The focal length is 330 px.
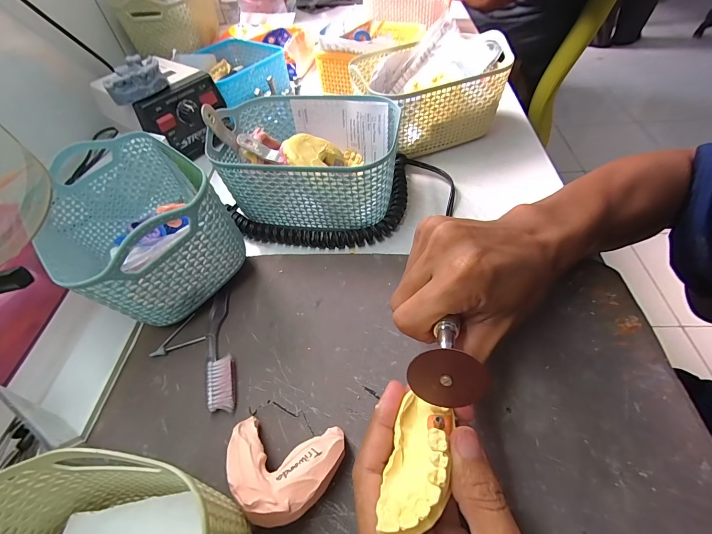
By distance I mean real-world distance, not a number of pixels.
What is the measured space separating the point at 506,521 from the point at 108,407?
0.851 feet

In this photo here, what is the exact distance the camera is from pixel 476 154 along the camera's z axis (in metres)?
0.390

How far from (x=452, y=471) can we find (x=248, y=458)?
0.112 meters

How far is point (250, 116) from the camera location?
0.349 meters

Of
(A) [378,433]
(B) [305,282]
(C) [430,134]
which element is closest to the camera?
(A) [378,433]

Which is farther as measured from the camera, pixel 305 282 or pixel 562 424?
pixel 305 282

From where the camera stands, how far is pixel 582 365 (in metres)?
0.229

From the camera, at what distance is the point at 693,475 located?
187mm

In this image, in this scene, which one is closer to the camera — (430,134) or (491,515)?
(491,515)

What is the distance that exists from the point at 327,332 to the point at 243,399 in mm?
75

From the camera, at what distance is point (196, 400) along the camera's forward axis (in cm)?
23.6

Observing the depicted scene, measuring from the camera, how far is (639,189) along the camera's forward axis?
10.88 inches

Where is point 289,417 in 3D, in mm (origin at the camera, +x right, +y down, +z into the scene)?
(-44, 101, 224)

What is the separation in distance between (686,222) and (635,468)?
0.736ft

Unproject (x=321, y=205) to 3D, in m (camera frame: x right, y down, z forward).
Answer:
(-0.031, -0.055, 0.298)

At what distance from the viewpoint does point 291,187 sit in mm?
284

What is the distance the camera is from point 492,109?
37.7 centimetres

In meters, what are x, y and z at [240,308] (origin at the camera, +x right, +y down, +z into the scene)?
(-0.098, 0.035, 0.282)

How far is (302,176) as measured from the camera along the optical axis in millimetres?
272

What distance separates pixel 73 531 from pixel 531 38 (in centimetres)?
117.0

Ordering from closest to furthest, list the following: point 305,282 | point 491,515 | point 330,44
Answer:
point 491,515 < point 305,282 < point 330,44

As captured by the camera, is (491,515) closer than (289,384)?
Yes

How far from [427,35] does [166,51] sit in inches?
15.74
